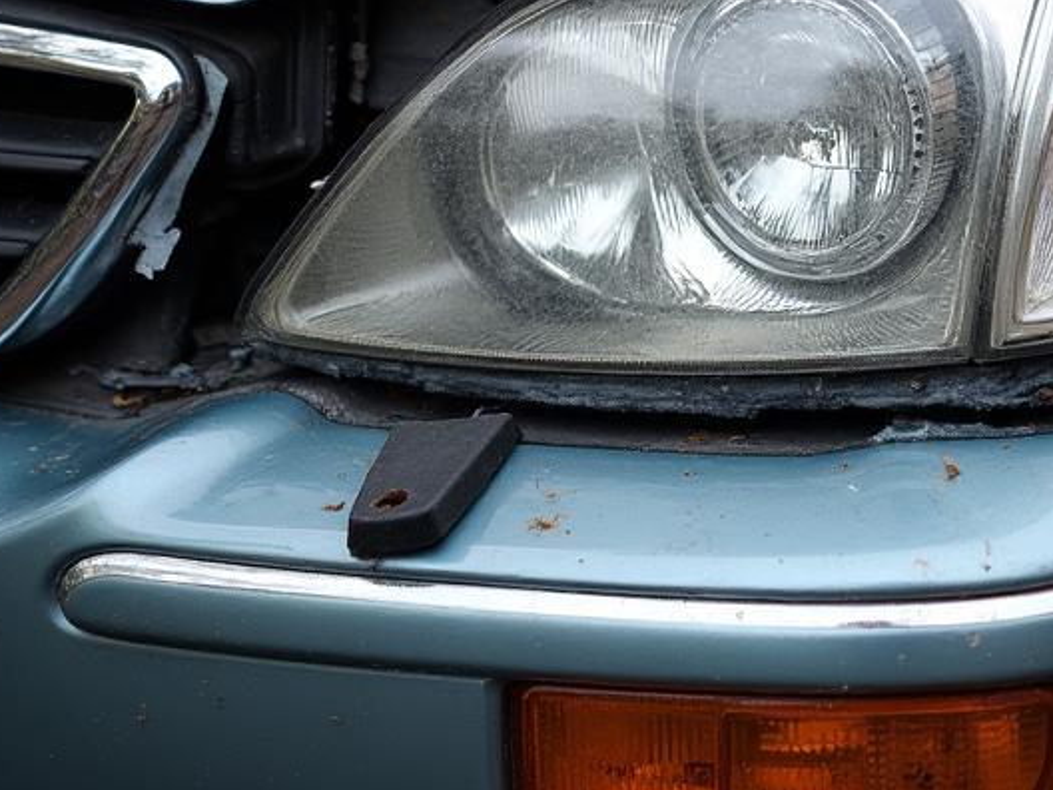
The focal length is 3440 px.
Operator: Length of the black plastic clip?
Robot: 0.09 m
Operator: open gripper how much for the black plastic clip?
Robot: 0.05 m
